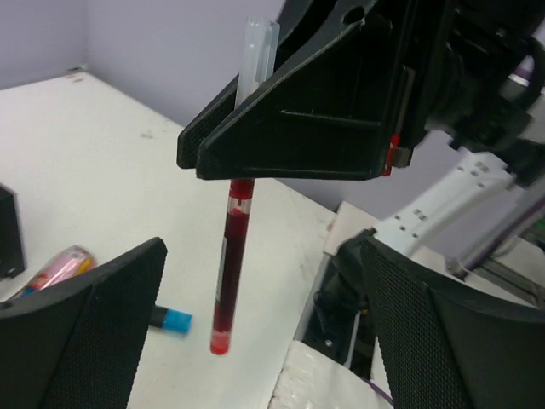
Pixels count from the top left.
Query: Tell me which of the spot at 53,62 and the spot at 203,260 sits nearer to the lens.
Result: the spot at 203,260
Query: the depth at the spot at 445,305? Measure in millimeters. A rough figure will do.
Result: 77 millimeters
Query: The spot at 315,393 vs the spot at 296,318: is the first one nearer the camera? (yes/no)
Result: yes
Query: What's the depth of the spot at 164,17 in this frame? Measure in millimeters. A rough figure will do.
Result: 713 millimeters
